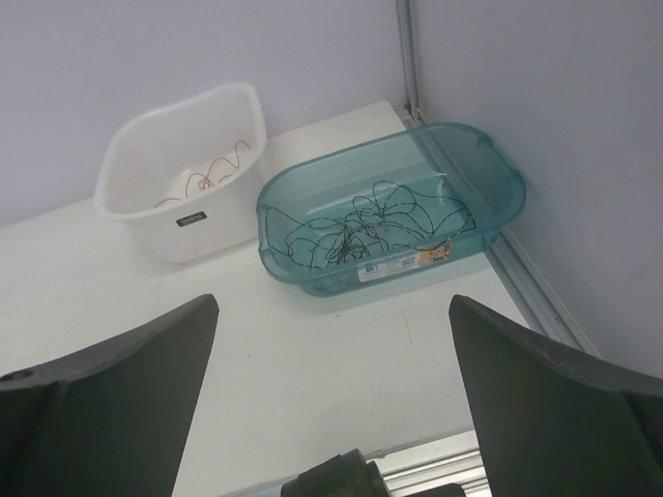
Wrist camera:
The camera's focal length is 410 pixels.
the point at (120,242) vs the point at (233,307) farther: The point at (120,242)
the point at (500,260) z-depth: 581 mm
depth at the point at (269,379): 519 mm
